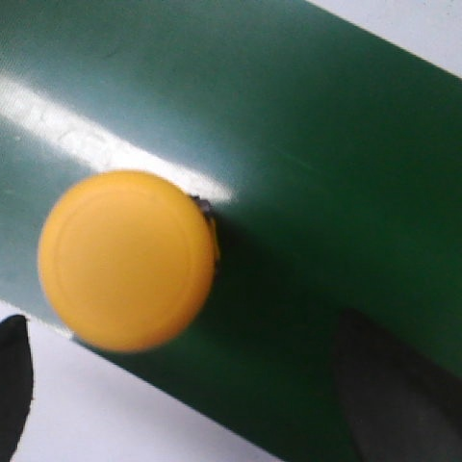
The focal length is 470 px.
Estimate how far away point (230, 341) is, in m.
0.17
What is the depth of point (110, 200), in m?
0.10
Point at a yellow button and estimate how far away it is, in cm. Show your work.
Pixel: (128, 241)
Edge pixels: (127, 171), (127, 350)
Apparent size = 350 − 171 = 179 px
True size ≈ 3.6 cm
Distance = focal length × true size ÷ apparent size = 470 × 3.6 ÷ 179 = 9.5 cm
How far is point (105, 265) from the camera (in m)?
0.10
